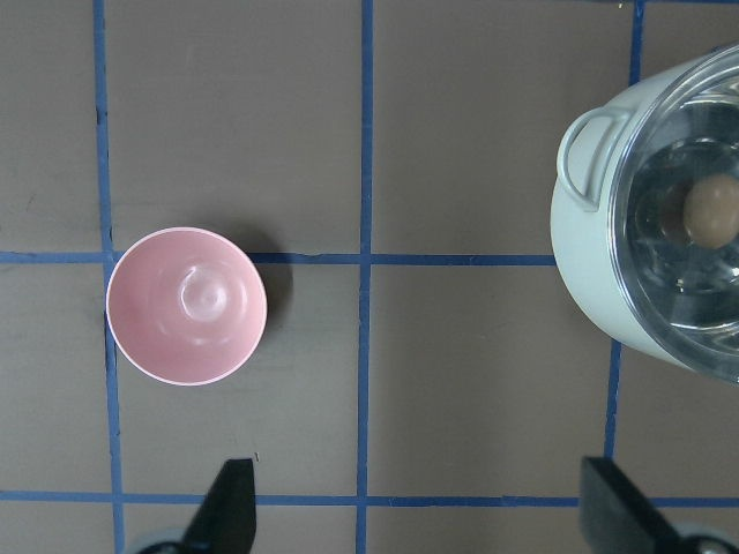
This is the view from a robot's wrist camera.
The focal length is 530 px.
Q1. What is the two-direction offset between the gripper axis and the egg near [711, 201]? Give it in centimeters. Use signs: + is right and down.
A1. +26.1, -9.1

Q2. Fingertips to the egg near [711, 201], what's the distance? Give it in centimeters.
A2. 39.3

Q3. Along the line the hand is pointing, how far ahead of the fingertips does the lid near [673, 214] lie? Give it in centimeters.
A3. 30.5

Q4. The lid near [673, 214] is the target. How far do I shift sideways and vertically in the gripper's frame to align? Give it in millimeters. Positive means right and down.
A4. +245, -81

